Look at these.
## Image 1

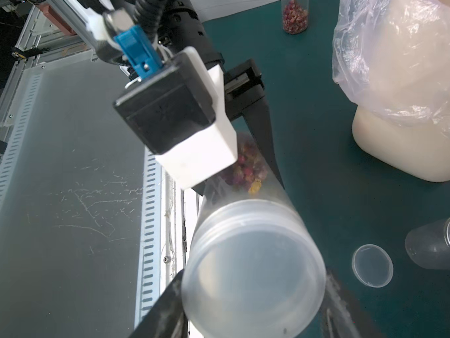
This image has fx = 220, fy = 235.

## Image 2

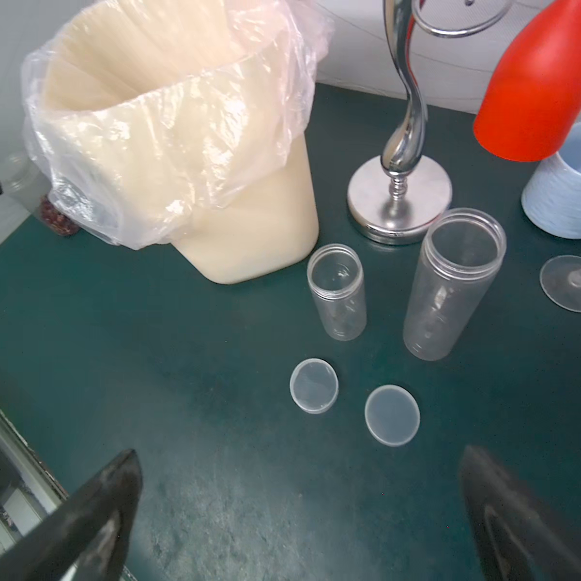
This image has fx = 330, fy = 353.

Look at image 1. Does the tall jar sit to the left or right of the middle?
Right.
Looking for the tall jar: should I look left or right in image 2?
Right.
